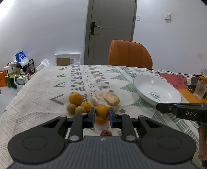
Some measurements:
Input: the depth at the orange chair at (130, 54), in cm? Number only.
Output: 85.3
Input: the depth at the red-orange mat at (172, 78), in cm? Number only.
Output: 56.8
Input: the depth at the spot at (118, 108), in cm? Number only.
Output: 26.6
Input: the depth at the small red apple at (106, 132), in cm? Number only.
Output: 17.5
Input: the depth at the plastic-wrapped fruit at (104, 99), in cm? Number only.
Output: 27.5
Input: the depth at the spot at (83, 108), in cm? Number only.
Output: 22.2
